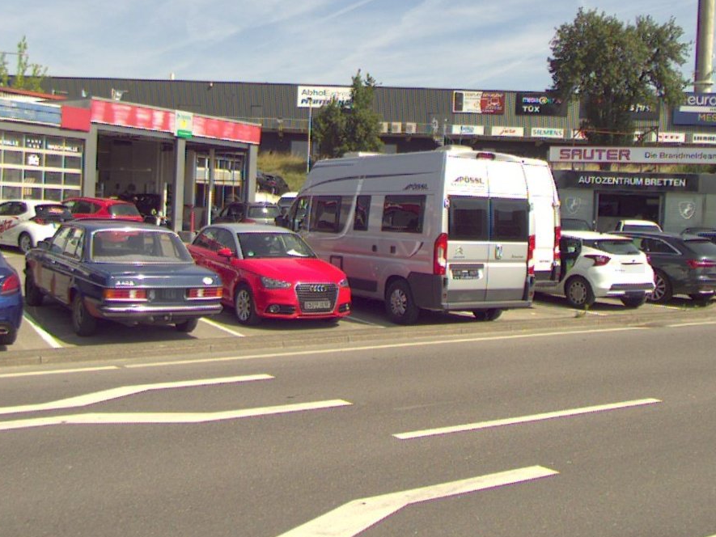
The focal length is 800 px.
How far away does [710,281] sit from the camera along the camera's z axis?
56.9ft

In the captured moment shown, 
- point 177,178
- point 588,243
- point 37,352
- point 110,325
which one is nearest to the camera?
point 37,352

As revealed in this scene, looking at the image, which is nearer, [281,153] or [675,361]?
[675,361]

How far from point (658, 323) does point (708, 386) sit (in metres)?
4.87

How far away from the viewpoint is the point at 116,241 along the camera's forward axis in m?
11.7

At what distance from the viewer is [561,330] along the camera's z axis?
11.8m

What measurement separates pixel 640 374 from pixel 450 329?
3181 millimetres

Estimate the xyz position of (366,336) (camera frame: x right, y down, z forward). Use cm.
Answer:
(8, 84, 1054)

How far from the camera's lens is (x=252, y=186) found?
36153mm

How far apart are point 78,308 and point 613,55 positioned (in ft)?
179

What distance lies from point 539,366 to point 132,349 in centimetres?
447

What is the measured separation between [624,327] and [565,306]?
326 centimetres

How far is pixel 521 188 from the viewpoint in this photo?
13.0 metres

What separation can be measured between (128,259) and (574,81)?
198ft

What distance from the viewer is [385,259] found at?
42.7 feet

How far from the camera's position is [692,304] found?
15.4m

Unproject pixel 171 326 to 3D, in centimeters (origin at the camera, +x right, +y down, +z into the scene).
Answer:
(-257, 76, 1084)

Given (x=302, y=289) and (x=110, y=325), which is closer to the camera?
(x=110, y=325)

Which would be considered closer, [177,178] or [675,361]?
[675,361]

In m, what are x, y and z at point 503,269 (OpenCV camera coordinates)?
(2.28, 0.01, 12.94)

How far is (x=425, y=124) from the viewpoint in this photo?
8006 centimetres

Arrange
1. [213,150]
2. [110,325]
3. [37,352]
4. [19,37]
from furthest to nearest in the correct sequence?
[19,37] → [213,150] → [110,325] → [37,352]

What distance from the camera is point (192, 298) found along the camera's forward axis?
10036 mm
